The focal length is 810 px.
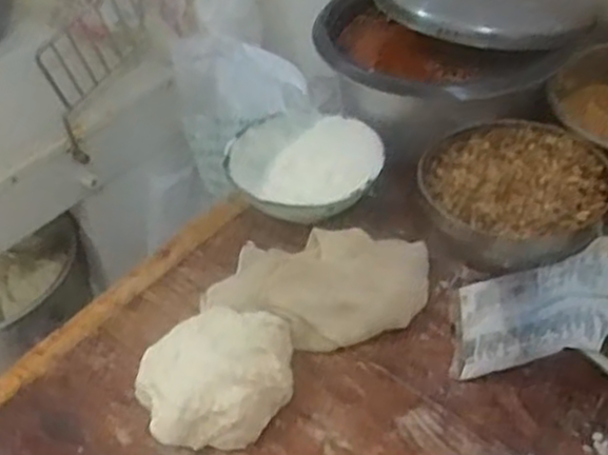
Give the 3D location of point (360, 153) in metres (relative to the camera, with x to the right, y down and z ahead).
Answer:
(0.062, -0.081, 0.896)

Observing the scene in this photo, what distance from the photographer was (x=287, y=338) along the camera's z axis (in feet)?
2.432

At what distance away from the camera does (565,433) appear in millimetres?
676

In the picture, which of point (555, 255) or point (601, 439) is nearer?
point (601, 439)

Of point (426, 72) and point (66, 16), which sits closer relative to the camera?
point (426, 72)

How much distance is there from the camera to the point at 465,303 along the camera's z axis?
0.775 meters

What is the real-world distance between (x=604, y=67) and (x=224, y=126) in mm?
660

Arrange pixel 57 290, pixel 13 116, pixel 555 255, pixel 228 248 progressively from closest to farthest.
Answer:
pixel 555 255 < pixel 228 248 < pixel 13 116 < pixel 57 290

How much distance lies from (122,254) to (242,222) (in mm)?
527

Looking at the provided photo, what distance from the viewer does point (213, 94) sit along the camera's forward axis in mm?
1359

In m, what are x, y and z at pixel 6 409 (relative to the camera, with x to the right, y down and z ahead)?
(-0.270, 0.165, 0.728)

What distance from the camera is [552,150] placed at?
2.596 feet

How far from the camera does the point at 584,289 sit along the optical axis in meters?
0.693

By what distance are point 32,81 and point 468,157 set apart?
679 millimetres

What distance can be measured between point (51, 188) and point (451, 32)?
27.71 inches

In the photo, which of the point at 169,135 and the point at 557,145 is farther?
the point at 169,135

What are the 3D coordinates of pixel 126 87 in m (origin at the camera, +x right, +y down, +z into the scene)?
(-0.283, -0.223, 1.294)

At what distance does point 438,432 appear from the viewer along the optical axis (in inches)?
26.98

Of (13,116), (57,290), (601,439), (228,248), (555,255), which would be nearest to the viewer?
(601,439)

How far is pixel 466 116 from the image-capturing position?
839mm

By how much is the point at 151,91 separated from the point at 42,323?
421mm

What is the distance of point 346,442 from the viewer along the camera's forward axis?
2.247 ft

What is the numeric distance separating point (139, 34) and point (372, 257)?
0.677 metres
